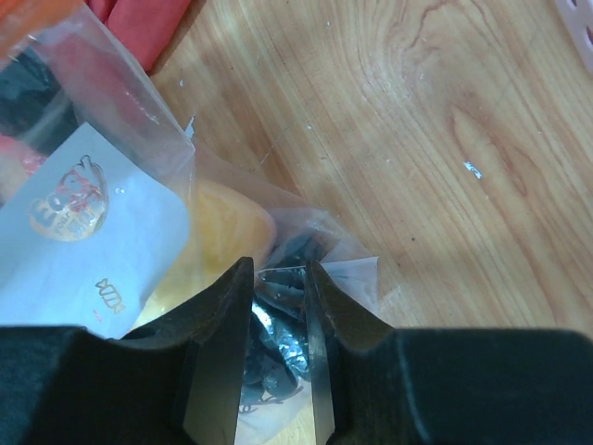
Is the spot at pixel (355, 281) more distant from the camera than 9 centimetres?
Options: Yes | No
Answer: Yes
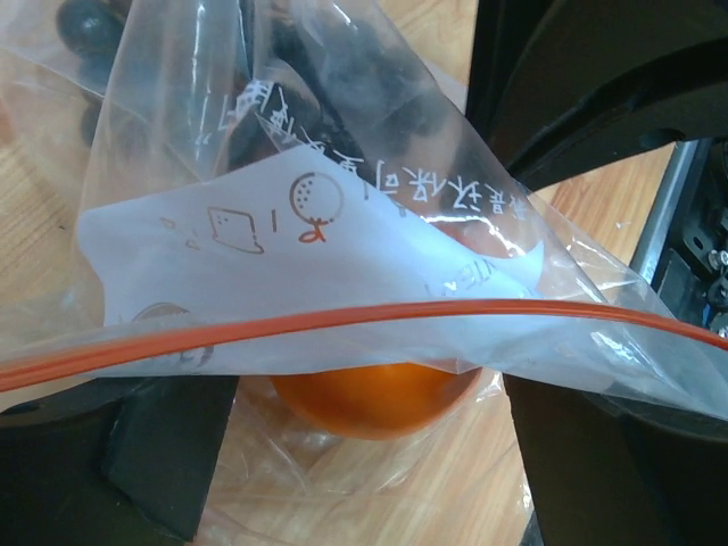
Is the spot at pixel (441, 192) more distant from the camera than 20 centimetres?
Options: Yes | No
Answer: No
